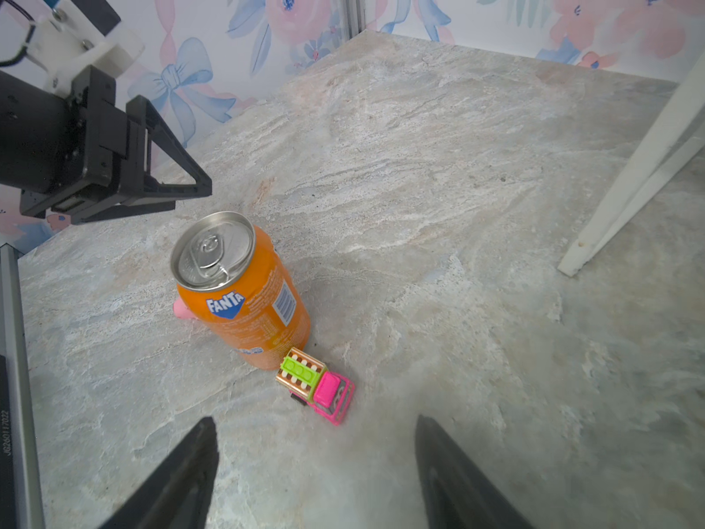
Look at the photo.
Find the depth of the toy truck at pixel (315, 387). Report lengths in cm. Return JSON. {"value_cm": 19.8}
Determine the distance from the spot at pixel (101, 27) to the toy truck at pixel (315, 387). Report lengths in cm. Return JSON. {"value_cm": 27.1}
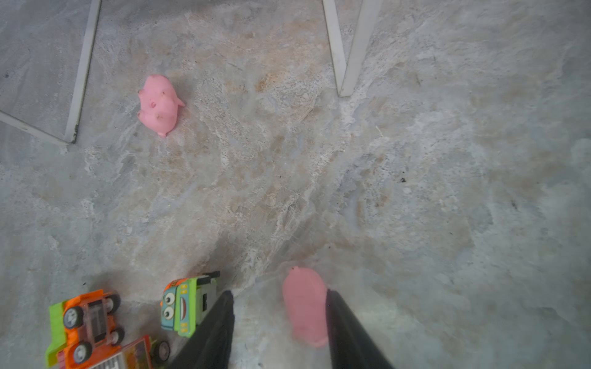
Find the depth of the green truck at pixel (188, 303). Report lengths in cm. Return JSON. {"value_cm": 12.0}
Determine the distance from the green truck at pixel (188, 303) to the spot at pixel (142, 138). Report lengths in cm. Return JSON. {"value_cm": 16.1}
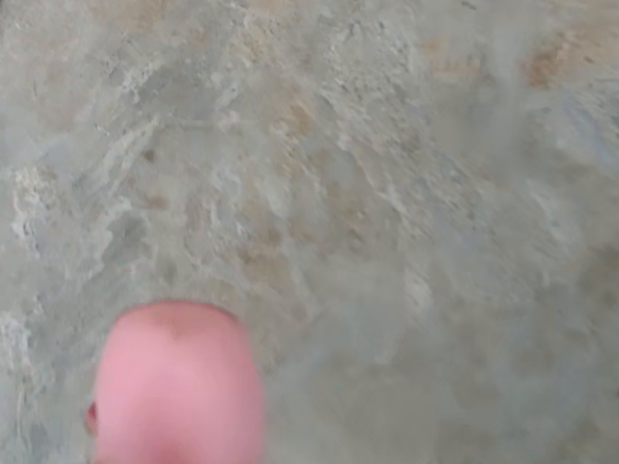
Find the depth of the pink pig at pixel (177, 391). Report lengths in cm. Return JSON. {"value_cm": 8.3}
Determine the distance from the spot at pixel (425, 257) to the pink pig at pixel (177, 391). Report lengths in cm. Return JSON. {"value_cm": 14.0}
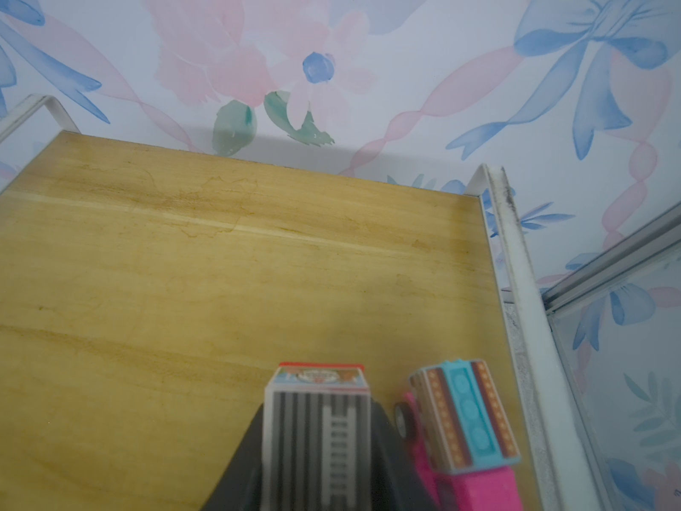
Find the depth of the pink truck at pixel (463, 424). Report lengths in cm. Return JSON. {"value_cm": 9.5}
Determine the distance from the spot at pixel (304, 304) to the spot at pixel (206, 225). Report lengths in cm. Return JSON. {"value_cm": 7.3}
